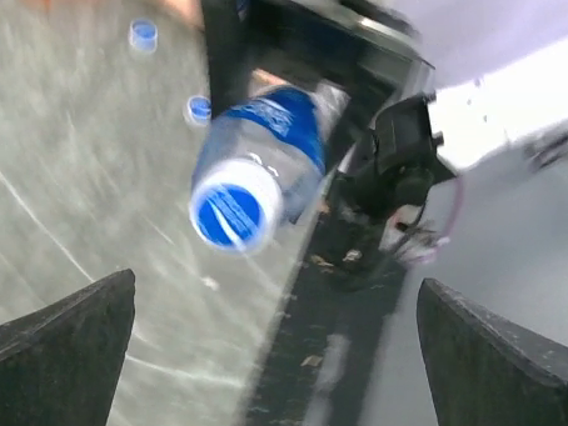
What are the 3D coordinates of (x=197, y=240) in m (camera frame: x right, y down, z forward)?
(-0.083, 0.027, 0.472)

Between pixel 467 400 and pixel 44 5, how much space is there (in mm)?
554

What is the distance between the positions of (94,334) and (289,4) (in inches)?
6.12

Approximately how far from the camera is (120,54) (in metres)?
0.521

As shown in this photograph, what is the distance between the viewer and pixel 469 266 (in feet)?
1.998

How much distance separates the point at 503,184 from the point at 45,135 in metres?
0.596

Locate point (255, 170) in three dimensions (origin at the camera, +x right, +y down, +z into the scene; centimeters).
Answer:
(-1.0, -1.5, 18.1)

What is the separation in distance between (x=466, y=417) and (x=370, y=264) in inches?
16.93

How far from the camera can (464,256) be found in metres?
0.613

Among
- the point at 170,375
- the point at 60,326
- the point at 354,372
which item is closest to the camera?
the point at 60,326

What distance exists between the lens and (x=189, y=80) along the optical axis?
544mm

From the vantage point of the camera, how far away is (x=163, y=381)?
40.8 cm

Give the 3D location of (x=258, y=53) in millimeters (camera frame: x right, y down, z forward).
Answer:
(-13, -83, 256)

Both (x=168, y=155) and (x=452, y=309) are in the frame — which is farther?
(x=168, y=155)

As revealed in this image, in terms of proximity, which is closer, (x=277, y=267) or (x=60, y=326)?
(x=60, y=326)

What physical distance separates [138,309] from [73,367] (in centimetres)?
32.8

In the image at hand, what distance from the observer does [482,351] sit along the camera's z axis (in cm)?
9.5

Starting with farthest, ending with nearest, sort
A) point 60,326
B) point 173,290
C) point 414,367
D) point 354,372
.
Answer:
1. point 414,367
2. point 354,372
3. point 173,290
4. point 60,326

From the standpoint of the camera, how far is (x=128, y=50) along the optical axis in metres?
0.527

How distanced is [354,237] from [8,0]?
425 mm

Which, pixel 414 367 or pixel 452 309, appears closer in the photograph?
pixel 452 309

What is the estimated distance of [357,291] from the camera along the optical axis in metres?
0.521

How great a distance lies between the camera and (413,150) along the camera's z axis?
442 mm
